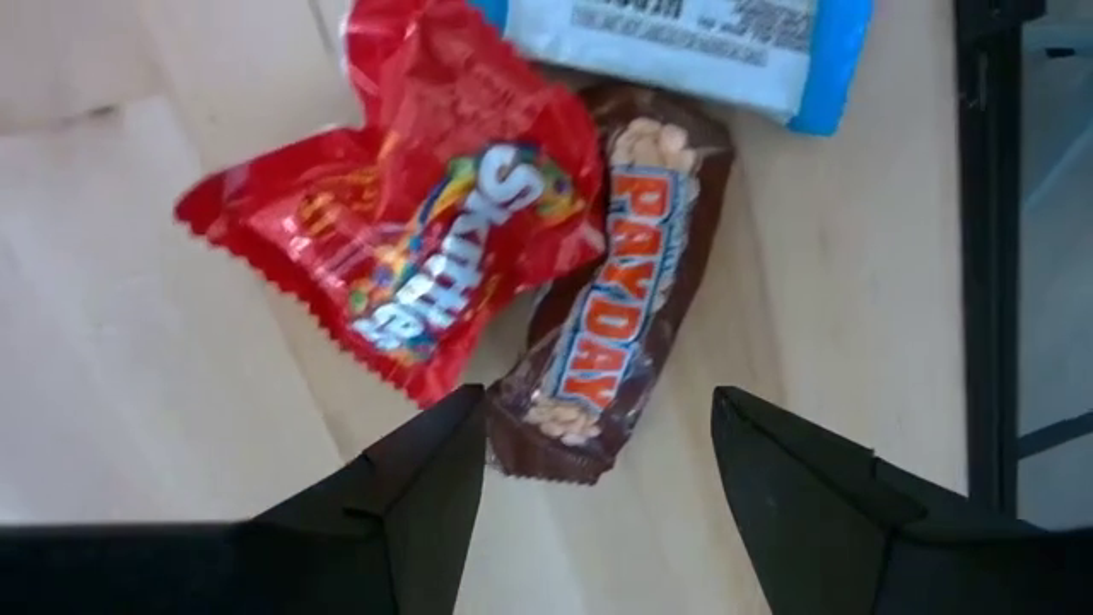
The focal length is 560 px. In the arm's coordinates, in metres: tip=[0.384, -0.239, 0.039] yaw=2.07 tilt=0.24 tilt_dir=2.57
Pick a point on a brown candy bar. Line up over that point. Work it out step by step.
Brown candy bar: at (567, 400)
Going straight down, the gripper lands at: (579, 378)
Error right in the picture ≈ -0.002 m
Error up in the picture ≈ -0.007 m
Picture right, in the arm's axes = (cos(yaw), sin(yaw)) = (cos(2.07), sin(2.07)) = (-0.479, 0.878)
Picture up, in the arm's axes = (-sin(yaw), cos(yaw)) = (-0.878, -0.479)
Move = error right × picture right + error up × picture up = -0.002 × (-0.479, 0.878) + (-0.007) × (-0.878, -0.479) = (0.007, 0.002) m
Goal = tip + move = (0.384, -0.239) + (0.007, 0.002) = (0.391, -0.237) m
Length of the move = √(0.007² + 0.002²) = 0.007 m
Lined up before the move (within 0.02 m)? 0.007 < 0.02, so yes
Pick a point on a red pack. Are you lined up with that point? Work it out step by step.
Red pack: at (403, 219)
Going straight down, the gripper lands at: (579, 378)
Error right in the picture ≈ -0.037 m
Error up in the picture ≈ 0.037 m
Picture right, in the arm's axes = (cos(yaw), sin(yaw)) = (cos(2.07), sin(2.07)) = (-0.479, 0.878)
Picture up, in the arm's axes = (-sin(yaw), cos(yaw)) = (-0.878, -0.479)
Move = error right × picture right + error up × picture up = -0.037 × (-0.479, 0.878) + 0.037 × (-0.878, -0.479) = (-0.015, -0.050) m
Goal = tip + move = (0.384, -0.239) + (-0.015, -0.050) = (0.369, -0.289) m
Length of the move = √((-0.015)² + (-0.050)²) = 0.052 m
Lined up (within 0.02 m)? 0.052 ≥ 0.02, so no
